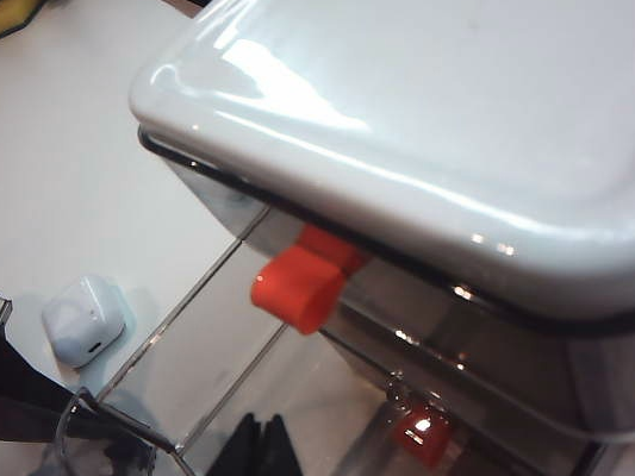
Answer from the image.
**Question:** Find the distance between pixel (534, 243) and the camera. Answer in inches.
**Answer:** 2.6 in.

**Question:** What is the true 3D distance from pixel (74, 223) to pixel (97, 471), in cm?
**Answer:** 22.7 cm.

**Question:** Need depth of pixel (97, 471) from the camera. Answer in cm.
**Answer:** 24.4 cm.

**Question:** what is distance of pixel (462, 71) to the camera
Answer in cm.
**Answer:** 9.0 cm.

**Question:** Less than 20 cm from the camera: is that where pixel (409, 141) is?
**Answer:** Yes.

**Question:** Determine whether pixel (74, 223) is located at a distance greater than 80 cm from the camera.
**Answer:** No.

